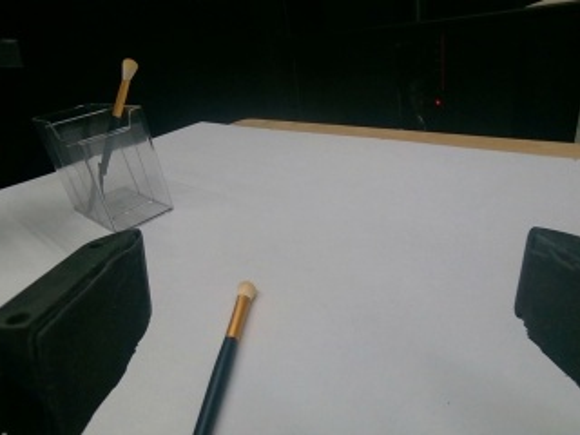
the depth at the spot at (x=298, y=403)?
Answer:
That's 17.0 centimetres.
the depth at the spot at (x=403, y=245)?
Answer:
That's 26.7 centimetres.
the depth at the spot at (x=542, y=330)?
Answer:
That's 8.1 centimetres.
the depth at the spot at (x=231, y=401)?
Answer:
That's 17.6 centimetres.
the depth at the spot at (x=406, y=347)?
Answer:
That's 18.7 centimetres.
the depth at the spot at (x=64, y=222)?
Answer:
That's 40.3 centimetres.
